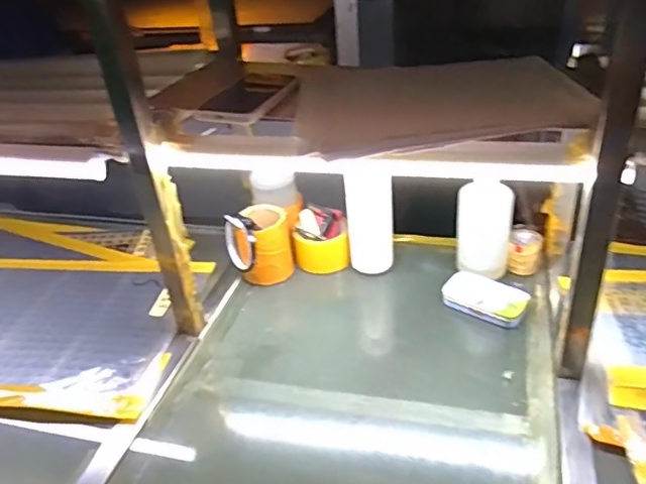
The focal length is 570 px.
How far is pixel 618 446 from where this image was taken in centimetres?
59.8

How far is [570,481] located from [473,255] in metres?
0.35

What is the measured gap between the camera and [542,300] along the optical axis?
806 millimetres

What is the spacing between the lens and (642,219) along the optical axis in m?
1.46

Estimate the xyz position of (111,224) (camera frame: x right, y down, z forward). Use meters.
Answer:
(-0.408, -0.034, 1.100)

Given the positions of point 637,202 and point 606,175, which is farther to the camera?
point 637,202

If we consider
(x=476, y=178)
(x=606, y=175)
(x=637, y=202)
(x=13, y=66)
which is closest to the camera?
(x=606, y=175)

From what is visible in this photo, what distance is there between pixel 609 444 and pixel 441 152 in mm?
356

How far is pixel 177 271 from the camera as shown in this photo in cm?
75.7

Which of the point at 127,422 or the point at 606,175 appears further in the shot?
the point at 127,422

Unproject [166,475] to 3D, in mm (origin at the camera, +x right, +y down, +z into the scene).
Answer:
(-174, 259, 633)

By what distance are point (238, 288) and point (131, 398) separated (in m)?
0.25

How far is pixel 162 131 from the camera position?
664 mm

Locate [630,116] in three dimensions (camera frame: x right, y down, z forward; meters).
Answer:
(0.277, -0.113, 0.514)

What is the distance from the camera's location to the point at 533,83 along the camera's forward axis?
659 millimetres

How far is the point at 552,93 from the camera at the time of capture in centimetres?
64.8

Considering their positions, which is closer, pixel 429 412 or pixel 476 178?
pixel 429 412

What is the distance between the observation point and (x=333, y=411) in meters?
0.69

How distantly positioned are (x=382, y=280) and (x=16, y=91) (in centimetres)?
88.3

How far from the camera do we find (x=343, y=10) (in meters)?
1.55

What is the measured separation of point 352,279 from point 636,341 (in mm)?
411

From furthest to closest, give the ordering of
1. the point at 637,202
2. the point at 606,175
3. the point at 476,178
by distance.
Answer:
the point at 637,202 → the point at 476,178 → the point at 606,175

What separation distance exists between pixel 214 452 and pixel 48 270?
47.2cm
